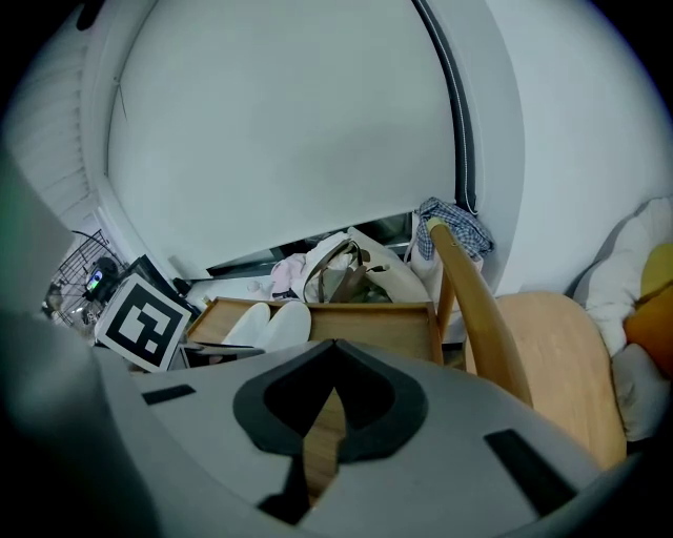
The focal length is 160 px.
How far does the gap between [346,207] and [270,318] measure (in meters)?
0.478

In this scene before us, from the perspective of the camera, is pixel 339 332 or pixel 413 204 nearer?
pixel 339 332

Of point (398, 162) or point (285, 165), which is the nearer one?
point (398, 162)

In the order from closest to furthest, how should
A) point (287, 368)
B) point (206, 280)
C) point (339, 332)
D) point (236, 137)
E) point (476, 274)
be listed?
point (287, 368) → point (476, 274) → point (339, 332) → point (236, 137) → point (206, 280)

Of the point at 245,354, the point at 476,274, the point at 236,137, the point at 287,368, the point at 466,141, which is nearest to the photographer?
the point at 287,368

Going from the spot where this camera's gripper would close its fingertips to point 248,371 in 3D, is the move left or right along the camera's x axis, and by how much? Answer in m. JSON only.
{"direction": "left", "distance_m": 0.037}

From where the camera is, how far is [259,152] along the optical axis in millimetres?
475

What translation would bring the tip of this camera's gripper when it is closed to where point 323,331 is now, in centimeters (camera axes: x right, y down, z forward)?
(-2.2, 6.6, 16.5)

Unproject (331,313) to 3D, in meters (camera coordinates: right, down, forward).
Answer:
(-0.015, 0.092, 0.294)

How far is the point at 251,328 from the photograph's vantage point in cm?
29.5

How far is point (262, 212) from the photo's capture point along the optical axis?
0.646m

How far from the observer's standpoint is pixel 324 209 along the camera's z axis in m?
0.615

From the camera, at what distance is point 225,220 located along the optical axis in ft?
2.256

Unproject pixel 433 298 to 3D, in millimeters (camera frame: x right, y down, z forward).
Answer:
(322, 114, 488)

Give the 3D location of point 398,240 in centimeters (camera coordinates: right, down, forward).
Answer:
(31.0, -13.7, 80.5)

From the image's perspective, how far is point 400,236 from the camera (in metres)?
0.817

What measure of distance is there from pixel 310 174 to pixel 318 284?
408 millimetres

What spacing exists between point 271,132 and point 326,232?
449 mm

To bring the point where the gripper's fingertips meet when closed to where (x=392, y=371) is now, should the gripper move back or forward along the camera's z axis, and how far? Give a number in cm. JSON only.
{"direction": "back", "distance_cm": 4.2}

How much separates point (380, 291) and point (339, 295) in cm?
20.0

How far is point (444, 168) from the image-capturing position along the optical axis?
1.461ft

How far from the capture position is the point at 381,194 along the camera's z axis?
1.803 ft

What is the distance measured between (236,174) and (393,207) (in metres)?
0.658

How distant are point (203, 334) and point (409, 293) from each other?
0.615 meters

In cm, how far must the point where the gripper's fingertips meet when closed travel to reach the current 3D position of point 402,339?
16.1

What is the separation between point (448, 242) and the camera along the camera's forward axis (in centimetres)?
15.4

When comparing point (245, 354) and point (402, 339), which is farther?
point (402, 339)
